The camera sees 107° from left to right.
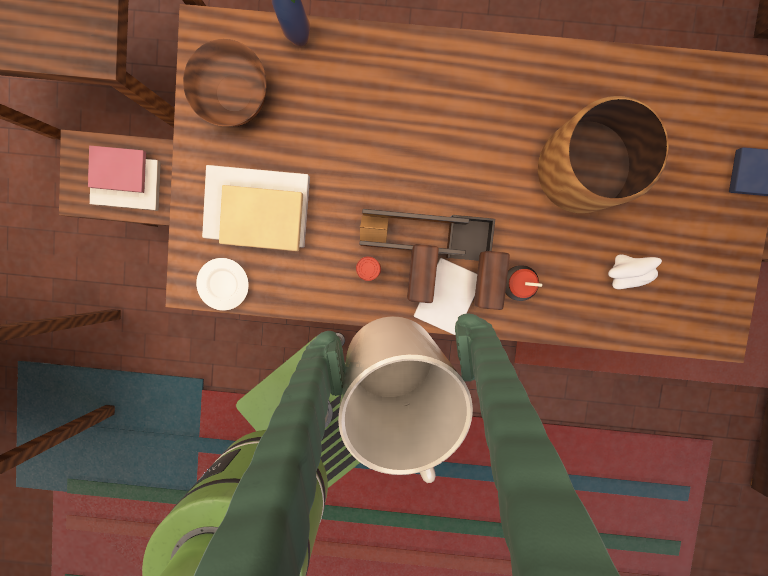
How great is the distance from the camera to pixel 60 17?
102.6 centimetres

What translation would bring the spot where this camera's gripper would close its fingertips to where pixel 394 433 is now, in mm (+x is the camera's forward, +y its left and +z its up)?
(2, 4, -70)

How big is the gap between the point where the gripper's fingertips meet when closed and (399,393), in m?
0.07

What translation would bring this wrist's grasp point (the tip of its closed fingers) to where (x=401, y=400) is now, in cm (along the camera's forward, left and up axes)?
(4.3, -0.5, -5.9)

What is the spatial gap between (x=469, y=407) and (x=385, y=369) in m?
0.10

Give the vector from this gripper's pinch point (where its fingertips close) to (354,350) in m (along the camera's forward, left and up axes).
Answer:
(-0.001, 0.036, -0.002)

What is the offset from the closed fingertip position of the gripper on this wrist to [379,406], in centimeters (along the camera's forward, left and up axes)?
(3.2, 1.6, -6.0)

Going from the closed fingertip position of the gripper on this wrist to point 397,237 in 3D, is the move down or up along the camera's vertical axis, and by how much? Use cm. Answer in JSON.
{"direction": "up", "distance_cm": 21.9}

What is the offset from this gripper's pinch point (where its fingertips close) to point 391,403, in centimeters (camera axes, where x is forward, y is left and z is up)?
(4.0, 0.5, -6.1)

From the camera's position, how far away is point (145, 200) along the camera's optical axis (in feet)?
4.14

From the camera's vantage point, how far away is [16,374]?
1.84m

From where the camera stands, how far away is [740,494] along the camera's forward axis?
1.82 metres

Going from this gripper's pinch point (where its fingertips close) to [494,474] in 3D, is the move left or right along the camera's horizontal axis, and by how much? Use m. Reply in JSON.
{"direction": "right", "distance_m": 0.027}

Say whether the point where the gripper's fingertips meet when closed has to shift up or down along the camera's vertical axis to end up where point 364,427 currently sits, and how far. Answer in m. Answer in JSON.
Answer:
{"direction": "down", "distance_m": 0.060}

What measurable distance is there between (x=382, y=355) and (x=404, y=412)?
0.325 feet

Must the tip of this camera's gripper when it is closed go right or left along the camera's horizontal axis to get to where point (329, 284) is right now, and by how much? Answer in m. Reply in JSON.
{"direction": "left", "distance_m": 0.199}

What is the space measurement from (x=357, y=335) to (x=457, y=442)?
0.375 ft

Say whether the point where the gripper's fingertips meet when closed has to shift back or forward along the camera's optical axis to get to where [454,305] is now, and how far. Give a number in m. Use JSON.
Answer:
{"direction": "forward", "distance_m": 0.729}

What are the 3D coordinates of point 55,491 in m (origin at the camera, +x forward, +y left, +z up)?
(1.866, 2.165, -1.341)

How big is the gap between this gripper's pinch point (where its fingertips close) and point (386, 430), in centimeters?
6.9
